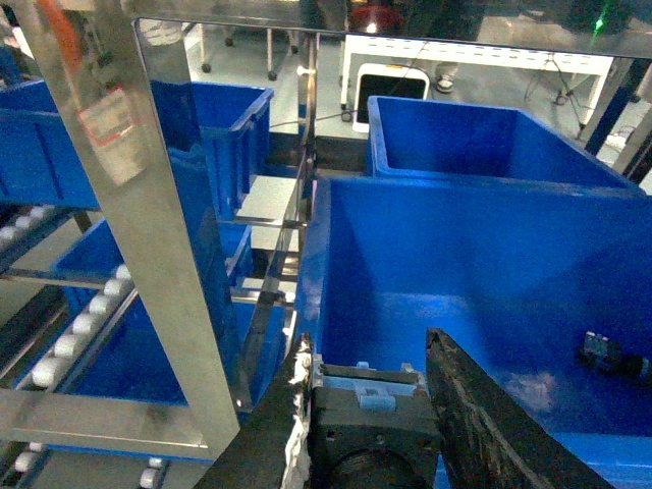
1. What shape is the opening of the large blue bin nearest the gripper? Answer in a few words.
Roughly rectangular
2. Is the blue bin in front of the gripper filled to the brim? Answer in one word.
No
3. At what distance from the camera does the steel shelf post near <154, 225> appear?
roughly 0.180 m
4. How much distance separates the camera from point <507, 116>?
roughly 0.930 m
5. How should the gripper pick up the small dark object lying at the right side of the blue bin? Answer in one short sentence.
Reach in from above without hitting the bin's walls, then close the fingers gently around it.
